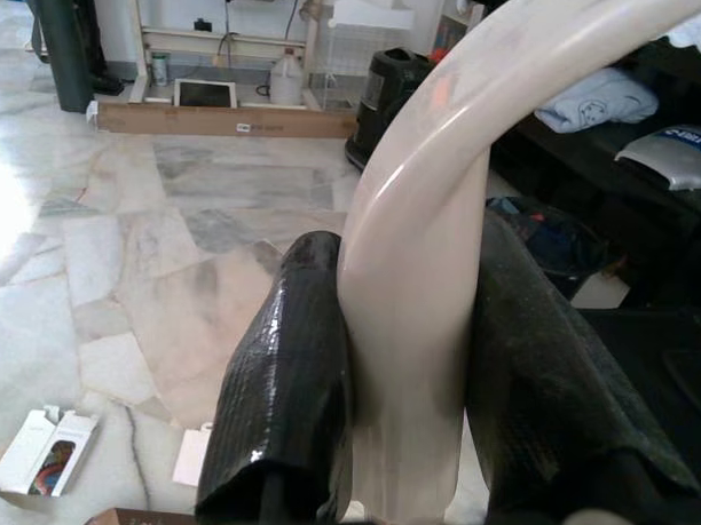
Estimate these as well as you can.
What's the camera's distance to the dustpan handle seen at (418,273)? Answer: approximately 6.0 centimetres
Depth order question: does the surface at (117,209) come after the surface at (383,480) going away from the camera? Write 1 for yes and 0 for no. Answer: 1
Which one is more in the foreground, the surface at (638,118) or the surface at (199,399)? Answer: the surface at (199,399)
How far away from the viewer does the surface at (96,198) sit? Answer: approximately 126.6 centimetres
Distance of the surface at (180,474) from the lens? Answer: approximately 71.7 centimetres
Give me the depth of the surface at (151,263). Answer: approximately 108.8 centimetres
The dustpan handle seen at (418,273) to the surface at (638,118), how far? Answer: approximately 117.8 centimetres
